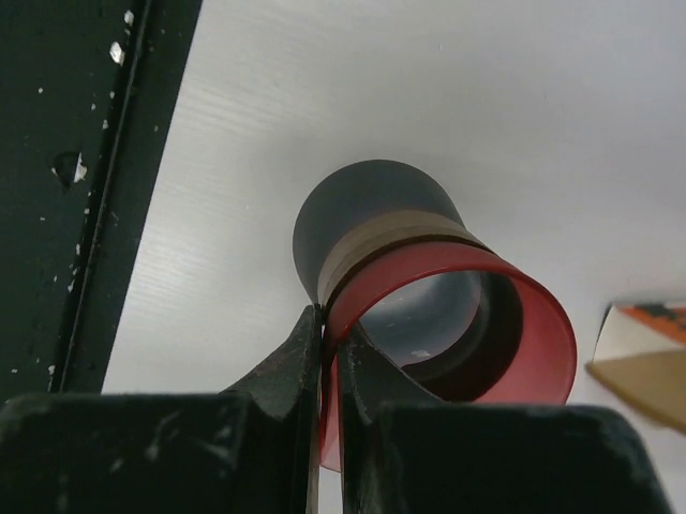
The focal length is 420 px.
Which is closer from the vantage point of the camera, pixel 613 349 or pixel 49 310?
pixel 49 310

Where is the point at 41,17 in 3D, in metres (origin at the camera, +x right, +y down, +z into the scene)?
(-0.147, -0.118, 0.202)

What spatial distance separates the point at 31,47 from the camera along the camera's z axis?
20.5 centimetres

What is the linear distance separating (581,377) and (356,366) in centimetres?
28.2

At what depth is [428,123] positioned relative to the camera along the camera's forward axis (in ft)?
0.800

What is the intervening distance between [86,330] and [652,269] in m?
0.373

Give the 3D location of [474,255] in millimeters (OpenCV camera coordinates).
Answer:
(40, -2, 127)

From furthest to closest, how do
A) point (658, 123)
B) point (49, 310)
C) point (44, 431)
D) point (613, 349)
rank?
point (613, 349) > point (658, 123) > point (49, 310) > point (44, 431)

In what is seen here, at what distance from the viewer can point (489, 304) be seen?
0.182 metres

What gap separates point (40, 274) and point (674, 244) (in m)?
0.405

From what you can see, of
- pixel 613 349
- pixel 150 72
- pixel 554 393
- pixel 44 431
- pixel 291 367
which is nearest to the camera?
pixel 44 431

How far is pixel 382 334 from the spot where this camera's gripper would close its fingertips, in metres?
0.090

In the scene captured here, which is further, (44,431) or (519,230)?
(519,230)

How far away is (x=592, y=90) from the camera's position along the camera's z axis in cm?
25.1

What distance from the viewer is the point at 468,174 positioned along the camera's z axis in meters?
0.254

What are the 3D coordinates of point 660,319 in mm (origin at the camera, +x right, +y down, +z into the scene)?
(215, 40, 281)

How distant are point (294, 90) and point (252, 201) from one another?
0.216ft

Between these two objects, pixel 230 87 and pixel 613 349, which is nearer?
pixel 230 87

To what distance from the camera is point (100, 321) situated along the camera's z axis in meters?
0.248

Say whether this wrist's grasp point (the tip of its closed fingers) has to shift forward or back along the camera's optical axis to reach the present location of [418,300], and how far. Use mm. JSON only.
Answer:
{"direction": "forward", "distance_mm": 85}

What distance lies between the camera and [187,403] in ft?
0.110

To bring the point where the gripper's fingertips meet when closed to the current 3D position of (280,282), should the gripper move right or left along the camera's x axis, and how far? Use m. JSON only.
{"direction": "left", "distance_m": 0.034}

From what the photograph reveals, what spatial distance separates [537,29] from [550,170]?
8.2cm

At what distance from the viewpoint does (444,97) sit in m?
0.241

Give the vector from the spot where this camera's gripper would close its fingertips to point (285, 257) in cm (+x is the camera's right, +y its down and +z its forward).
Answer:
(-3.1, -2.2, 10.4)

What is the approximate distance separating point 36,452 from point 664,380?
1.152ft

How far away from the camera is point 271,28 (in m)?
0.220
